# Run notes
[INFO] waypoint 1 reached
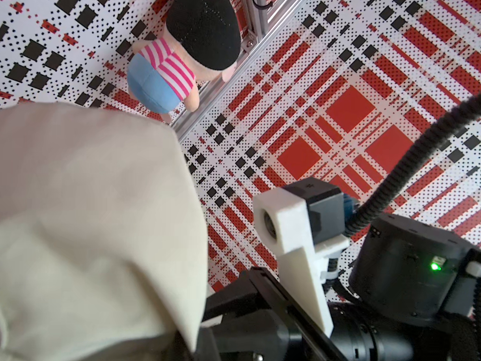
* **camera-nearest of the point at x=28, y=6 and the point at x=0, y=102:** The point at x=28, y=6
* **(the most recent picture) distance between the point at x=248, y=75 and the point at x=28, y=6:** 0.486 metres
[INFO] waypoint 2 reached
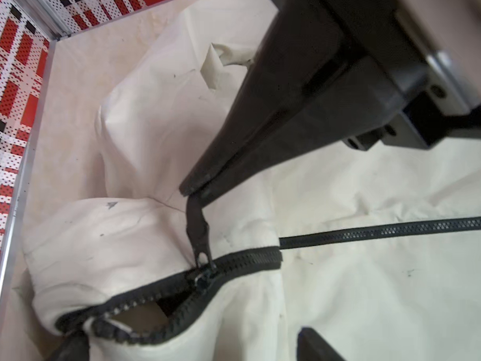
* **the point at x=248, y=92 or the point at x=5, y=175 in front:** The point at x=248, y=92
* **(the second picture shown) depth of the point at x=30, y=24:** 0.510 metres
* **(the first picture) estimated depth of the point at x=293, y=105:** 0.656 metres
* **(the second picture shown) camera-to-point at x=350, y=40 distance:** 0.085 metres
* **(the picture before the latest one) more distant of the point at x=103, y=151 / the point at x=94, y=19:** The point at x=94, y=19
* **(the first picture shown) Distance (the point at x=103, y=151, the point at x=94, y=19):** 0.335 metres
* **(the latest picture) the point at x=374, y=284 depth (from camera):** 0.282 metres
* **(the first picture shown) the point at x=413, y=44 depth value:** 0.626 metres
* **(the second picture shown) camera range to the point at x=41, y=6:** 0.515 metres
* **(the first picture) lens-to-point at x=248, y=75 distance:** 0.669 metres
